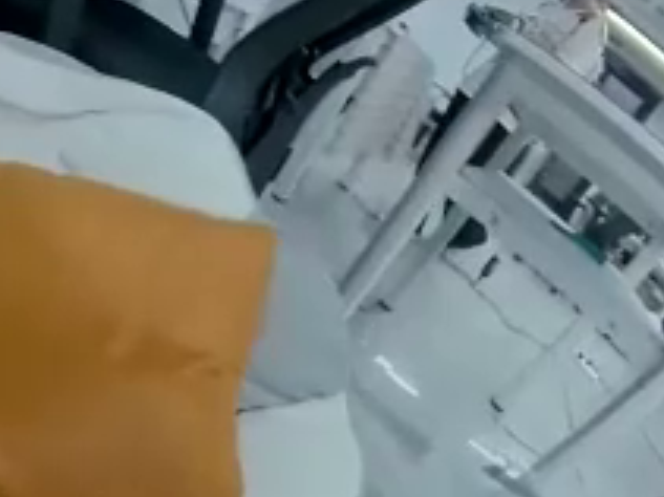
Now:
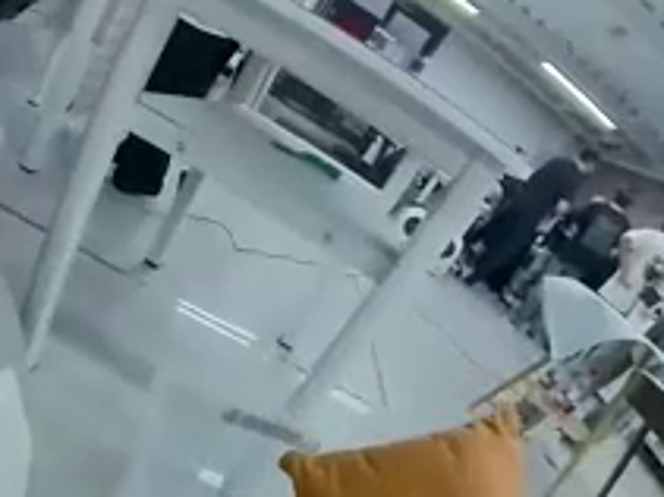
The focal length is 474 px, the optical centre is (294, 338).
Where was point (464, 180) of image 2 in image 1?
out of view
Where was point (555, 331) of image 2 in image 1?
out of view
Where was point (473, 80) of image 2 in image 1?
out of view
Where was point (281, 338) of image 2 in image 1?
[493, 398]
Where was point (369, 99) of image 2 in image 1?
out of view
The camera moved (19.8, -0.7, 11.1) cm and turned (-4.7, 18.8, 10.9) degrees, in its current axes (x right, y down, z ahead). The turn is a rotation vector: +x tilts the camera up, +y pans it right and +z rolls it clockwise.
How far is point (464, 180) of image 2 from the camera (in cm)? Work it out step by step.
Match in image 1: out of view, so can't triangulate
Depth by eye ≈ 60.2 cm
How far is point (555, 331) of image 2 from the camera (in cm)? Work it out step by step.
Match in image 1: out of view, so can't triangulate
Depth by eye ≈ 161.5 cm
